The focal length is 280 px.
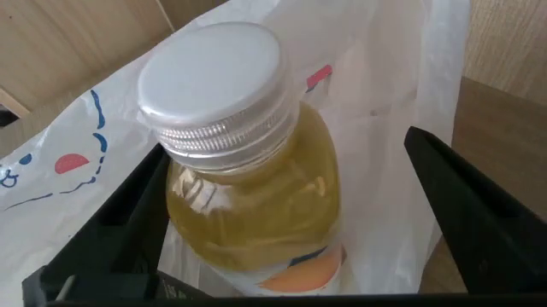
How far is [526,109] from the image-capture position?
9.29 inches

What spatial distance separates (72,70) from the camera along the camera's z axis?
44.9 centimetres

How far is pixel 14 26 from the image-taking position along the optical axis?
38.7cm

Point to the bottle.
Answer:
(255, 205)

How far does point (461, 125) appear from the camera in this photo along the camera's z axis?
24.4cm

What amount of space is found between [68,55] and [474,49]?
0.54m

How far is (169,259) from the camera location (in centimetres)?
22.5

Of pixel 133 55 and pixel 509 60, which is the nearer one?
pixel 509 60

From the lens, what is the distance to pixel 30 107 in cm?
44.6

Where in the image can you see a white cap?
[210,80]

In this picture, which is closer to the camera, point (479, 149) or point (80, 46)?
point (479, 149)

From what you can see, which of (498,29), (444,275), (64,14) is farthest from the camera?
(64,14)

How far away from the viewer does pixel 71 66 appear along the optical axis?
0.45 m

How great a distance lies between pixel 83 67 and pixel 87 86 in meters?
0.05

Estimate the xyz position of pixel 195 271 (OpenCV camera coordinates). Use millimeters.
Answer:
(-61, 93, 216)

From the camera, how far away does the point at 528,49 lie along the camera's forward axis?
0.21 meters

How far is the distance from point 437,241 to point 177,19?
0.49 metres

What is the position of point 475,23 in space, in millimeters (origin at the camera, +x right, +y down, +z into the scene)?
(164, -104, 226)

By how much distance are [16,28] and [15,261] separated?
13.20 inches
